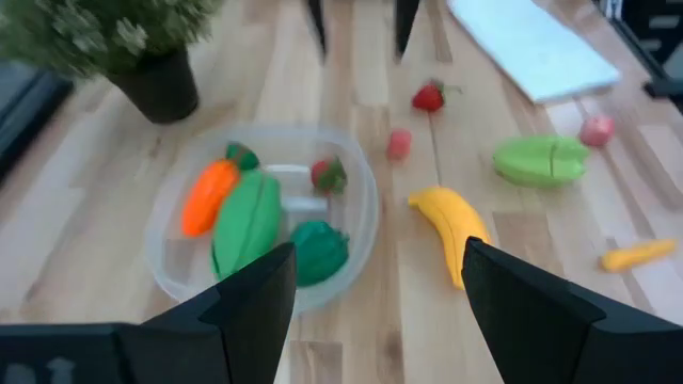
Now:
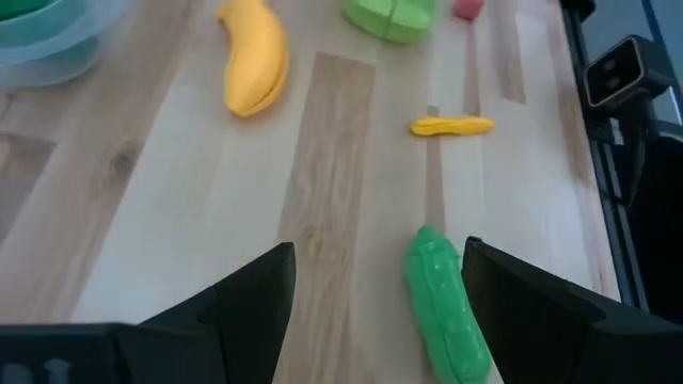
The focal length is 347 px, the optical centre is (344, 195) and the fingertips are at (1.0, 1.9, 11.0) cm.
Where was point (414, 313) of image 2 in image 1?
out of view
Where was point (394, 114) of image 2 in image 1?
[579, 253]
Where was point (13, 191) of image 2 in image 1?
out of view
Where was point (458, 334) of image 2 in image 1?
out of view
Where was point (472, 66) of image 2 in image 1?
[623, 187]
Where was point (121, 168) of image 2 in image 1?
[393, 355]
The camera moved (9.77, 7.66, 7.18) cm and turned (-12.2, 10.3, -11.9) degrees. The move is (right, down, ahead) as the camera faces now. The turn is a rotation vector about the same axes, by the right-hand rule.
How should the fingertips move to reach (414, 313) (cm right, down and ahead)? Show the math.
In image 1: out of view, so can't triangulate
Depth by eye: about 19.9 cm
Right of the camera = (x - centre x) * depth / focal length = (414 - 344) * 19.9 / 347 = 4.0 cm
Down from the camera = (y - centre y) * depth / focal length = (313 - 195) * 19.9 / 347 = 6.8 cm
Offset = (right, down, depth) - fingertips = (4.0, 6.8, 19.9) - (1.0, 1.9, 11.0) = (3.0, 4.9, 8.9) cm
Would closing now pinch that exact spot? no
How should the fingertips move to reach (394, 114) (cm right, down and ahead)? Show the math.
In image 1: (579, 253)
Lens distortion: small
Corrected for the turn = (579, 253) rotated by (12.2, -10.3, 11.9) degrees = (486, 213)
Disparity in y = 213 - 114 = 99 px
Pixels from centre = 213 - 195 = 18 px
Depth = (focal length * move down - pixels from centre * move ahead) / disparity = (347 * 7.66 - 18 * 7.18) / 99 = (2658.02 - 129.24) / 99 = 2528.78 / 99 = 25.5 cm
Right of the camera = (x - centre x) * depth / focal length = (394 - 344) * 25.5 / 347 = 3.7 cm
Down from the camera = (y - centre y) * depth / focal length = (114 - 195) * 25.5 / 347 = -6.0 cm
Offset = (right, down, depth) - fingertips = (3.7, -6.0, 25.5) - (1.0, 1.9, 11.0) = (2.7, -7.9, 14.5) cm
Would closing now pinch that exact spot? no
